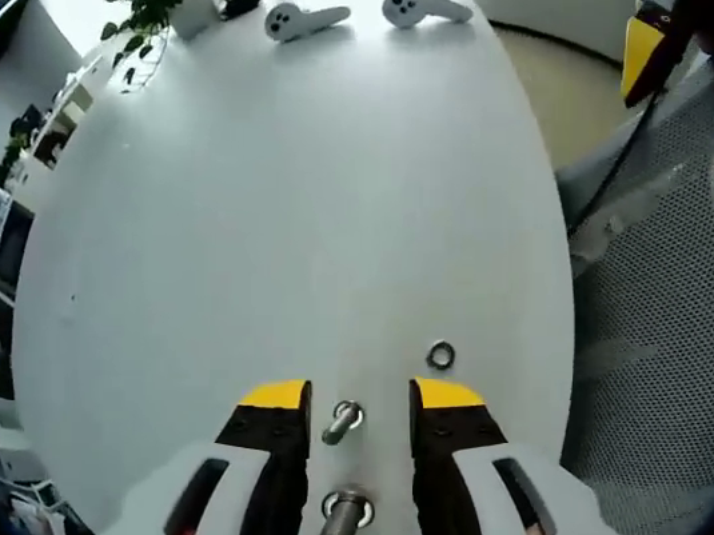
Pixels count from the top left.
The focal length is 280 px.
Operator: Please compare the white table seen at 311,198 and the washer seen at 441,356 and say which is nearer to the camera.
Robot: The nearer one is the washer.
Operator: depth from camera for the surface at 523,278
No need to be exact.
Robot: Looks like 177 millimetres.
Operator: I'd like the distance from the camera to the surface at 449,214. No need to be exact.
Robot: Somewhere near 200 millimetres.
